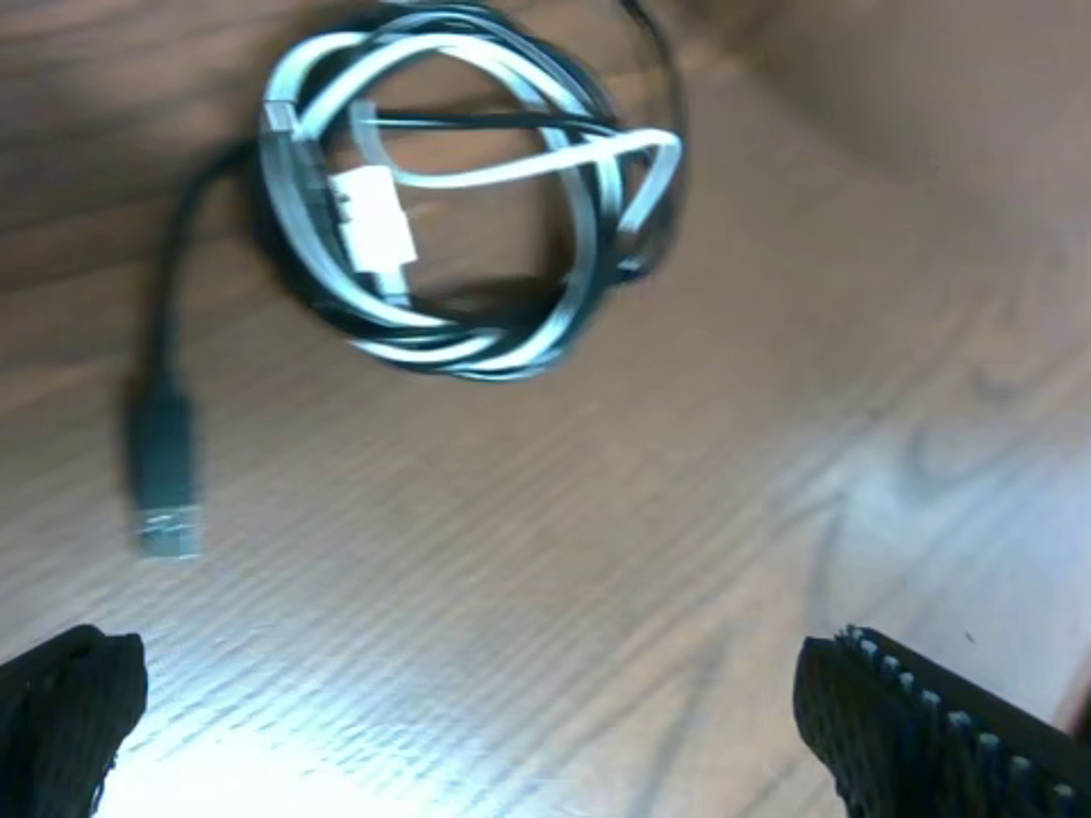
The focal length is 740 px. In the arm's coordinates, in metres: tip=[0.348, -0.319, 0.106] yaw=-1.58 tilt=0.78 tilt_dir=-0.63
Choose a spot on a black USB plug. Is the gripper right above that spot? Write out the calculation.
Black USB plug: at (160, 412)
Where the gripper would land: (255, 595)
Error right in the image ≈ -0.026 m
Error up in the image ≈ 0.044 m
Image right, in the arm's axes = (cos(yaw), sin(yaw)) = (cos(-1.58), sin(-1.58)) = (-0.009, -1.000)
Image up, in the arm's axes = (-sin(yaw), cos(yaw)) = (1.000, -0.009)
Move = error right · image right + error up · image up = -0.026 · (-0.009, -1.000) + 0.044 · (1.000, -0.009) = (0.044, 0.026) m
Target = tip + move = (0.348, -0.319) + (0.044, 0.026) = (0.392, -0.293) m
Distance to move = √(0.044² + 0.026²) = 0.051 m
Lined up (within 0.02 m)? 0.051 ≥ 0.02, so no
